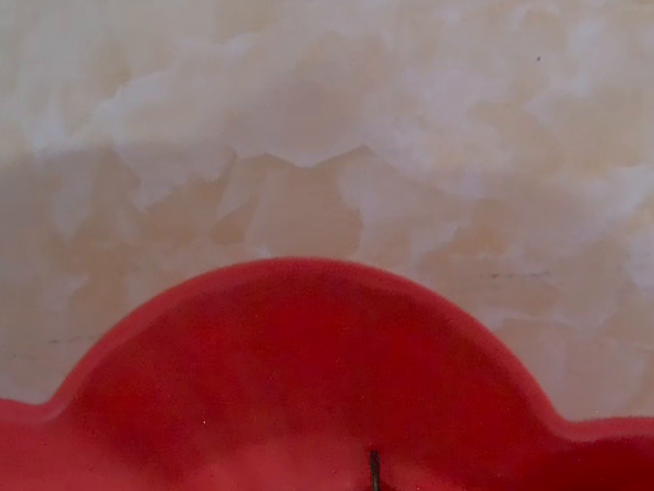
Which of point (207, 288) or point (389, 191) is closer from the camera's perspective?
point (207, 288)

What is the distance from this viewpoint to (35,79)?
15.9 cm

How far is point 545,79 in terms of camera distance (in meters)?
0.149

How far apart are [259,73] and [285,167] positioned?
0.024 metres

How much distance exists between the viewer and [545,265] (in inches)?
5.69

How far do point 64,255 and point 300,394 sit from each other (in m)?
0.078

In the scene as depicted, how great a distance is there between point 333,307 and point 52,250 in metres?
0.091

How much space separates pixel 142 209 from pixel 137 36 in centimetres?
4.2

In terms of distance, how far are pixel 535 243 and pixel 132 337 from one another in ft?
0.321

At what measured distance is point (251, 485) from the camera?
0.129 metres

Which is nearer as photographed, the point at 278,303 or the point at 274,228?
the point at 278,303

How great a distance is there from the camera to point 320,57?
0.154 meters

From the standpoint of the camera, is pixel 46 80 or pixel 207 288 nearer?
pixel 207 288

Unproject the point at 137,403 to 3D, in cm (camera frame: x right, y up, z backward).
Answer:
(-3.4, -2.7, -10.6)

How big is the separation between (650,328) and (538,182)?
44mm

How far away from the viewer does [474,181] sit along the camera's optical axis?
0.148 metres

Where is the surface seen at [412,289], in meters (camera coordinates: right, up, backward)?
(0.014, -0.007, -0.095)

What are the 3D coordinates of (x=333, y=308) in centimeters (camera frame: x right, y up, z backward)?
(0.1, -1.0, -9.9)

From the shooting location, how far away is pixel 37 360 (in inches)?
5.98

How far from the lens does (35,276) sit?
15.4cm

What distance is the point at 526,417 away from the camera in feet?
0.311
